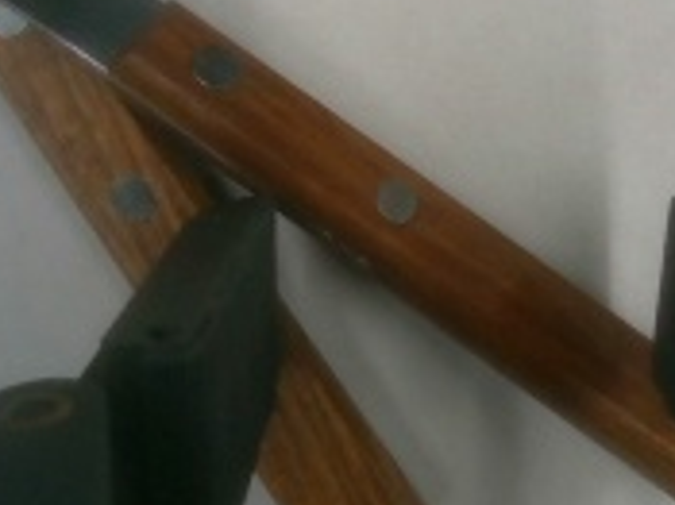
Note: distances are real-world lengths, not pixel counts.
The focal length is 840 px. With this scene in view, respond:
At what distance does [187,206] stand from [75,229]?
0.101 feet

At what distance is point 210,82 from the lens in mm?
89

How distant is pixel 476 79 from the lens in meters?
0.116

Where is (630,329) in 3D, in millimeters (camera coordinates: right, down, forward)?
(38, 10, 106)

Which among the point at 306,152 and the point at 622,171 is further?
the point at 622,171

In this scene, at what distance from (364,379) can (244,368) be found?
1.85 inches

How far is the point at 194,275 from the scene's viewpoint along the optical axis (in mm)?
78

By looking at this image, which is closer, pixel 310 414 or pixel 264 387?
pixel 264 387

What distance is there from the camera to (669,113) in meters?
0.117

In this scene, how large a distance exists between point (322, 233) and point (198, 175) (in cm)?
1.6

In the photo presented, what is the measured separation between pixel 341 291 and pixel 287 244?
0.010m

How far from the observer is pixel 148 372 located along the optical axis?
65 millimetres

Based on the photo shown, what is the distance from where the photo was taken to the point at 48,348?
12.4 centimetres

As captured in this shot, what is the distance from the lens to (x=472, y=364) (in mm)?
123

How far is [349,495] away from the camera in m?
0.122

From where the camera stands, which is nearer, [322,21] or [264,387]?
[264,387]

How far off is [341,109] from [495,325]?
3.7cm

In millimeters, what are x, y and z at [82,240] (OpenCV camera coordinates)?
(-36, -2, 120)

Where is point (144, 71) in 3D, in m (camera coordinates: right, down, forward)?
(-0.020, -0.019, 0.089)

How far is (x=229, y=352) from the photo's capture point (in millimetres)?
74

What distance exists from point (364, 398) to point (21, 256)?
0.053 meters
